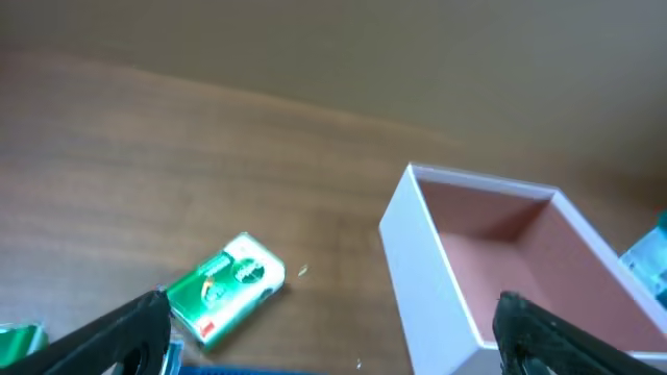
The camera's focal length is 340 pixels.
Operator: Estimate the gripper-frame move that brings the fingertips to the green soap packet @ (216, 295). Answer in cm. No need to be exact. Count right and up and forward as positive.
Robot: [-9, -12, 13]
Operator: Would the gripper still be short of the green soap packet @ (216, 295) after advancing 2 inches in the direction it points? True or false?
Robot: True
